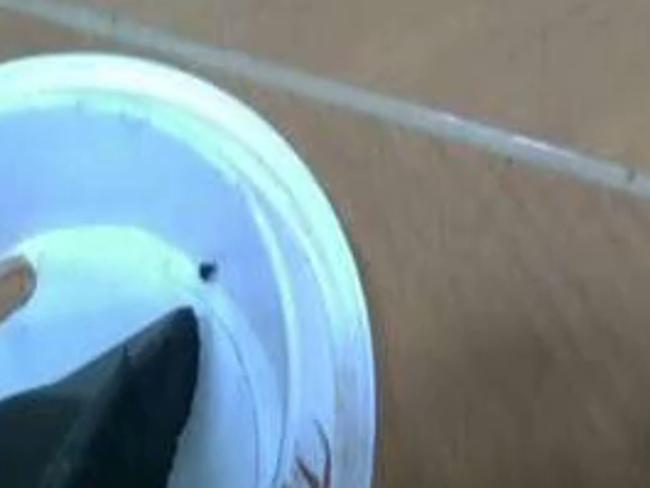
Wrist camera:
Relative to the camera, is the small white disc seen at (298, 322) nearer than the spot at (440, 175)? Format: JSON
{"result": true}
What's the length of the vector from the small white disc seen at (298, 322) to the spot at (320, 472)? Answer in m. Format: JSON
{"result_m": 0.021}
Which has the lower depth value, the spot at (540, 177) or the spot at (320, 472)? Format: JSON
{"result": "spot at (320, 472)"}
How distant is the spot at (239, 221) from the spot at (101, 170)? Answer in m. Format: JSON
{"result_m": 0.030}
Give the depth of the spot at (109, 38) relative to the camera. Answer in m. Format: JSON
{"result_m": 0.191}
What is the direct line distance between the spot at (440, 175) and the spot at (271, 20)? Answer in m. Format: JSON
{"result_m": 0.050}
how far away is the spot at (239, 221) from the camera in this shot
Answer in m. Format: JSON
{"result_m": 0.150}
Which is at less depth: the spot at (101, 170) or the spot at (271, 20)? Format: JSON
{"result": "spot at (101, 170)"}
